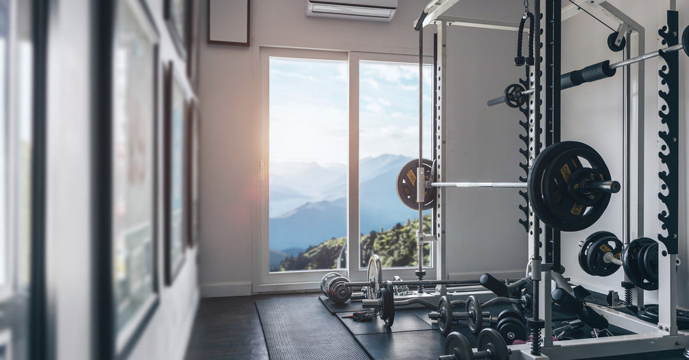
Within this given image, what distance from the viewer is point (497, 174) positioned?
3455mm

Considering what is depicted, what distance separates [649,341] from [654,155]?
4.04ft

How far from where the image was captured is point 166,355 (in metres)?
0.21

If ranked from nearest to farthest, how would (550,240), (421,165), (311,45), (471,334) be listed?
1. (550,240)
2. (471,334)
3. (421,165)
4. (311,45)

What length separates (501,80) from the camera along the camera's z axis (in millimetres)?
3473

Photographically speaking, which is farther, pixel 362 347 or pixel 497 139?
pixel 497 139

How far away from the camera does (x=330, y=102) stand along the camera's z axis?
0.43 metres

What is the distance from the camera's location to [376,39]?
3.24 m

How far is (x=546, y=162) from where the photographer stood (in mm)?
1532

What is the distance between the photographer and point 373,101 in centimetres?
422

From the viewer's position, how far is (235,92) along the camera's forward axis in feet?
1.20

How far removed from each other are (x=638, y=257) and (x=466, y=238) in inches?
52.9

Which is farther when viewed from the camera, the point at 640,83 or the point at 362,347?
the point at 640,83

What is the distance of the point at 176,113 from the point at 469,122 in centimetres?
338

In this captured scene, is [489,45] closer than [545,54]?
No

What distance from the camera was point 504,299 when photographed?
243 centimetres

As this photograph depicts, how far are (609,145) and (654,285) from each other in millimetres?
1152

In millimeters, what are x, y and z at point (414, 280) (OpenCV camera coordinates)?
(521, 741, 3344)

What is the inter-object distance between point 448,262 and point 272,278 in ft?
9.57

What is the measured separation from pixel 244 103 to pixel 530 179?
4.42ft

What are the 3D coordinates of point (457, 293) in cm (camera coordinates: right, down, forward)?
(70, 71, 281)

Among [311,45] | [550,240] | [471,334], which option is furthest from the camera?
[311,45]

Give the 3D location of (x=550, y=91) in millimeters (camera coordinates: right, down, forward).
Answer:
(778, -335, 1710)
